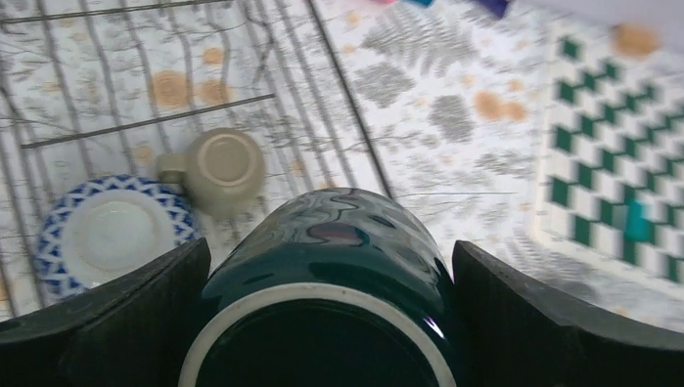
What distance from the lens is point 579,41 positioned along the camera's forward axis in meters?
0.60

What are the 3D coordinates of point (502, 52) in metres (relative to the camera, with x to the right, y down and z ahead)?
(0.207, -0.182, 0.545)

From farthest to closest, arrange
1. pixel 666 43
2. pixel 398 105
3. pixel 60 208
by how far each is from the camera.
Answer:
1. pixel 666 43
2. pixel 398 105
3. pixel 60 208

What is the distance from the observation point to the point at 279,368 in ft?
0.30

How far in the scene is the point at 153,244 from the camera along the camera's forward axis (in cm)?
27.3

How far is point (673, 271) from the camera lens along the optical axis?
0.54 m

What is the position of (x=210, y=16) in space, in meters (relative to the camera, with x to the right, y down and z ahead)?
(-0.132, -0.178, 0.419)

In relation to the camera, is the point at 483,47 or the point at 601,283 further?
the point at 483,47

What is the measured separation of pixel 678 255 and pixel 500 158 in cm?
28.8

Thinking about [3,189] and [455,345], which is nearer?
[455,345]

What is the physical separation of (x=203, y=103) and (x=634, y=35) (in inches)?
25.20

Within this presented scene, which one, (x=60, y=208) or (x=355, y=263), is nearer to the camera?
(x=355, y=263)

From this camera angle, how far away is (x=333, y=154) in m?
0.42

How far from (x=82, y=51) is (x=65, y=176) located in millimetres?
117

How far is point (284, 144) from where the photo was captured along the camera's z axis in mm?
408

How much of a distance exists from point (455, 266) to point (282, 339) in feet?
0.24

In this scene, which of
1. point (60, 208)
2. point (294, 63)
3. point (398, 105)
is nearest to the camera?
point (60, 208)

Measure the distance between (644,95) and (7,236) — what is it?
2.568ft

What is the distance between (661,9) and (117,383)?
0.78 meters

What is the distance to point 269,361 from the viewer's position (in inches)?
3.57

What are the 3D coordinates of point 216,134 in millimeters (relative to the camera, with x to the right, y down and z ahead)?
(-92, -44, 308)

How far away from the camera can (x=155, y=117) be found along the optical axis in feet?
1.22

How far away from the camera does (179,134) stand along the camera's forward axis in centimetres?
37.6
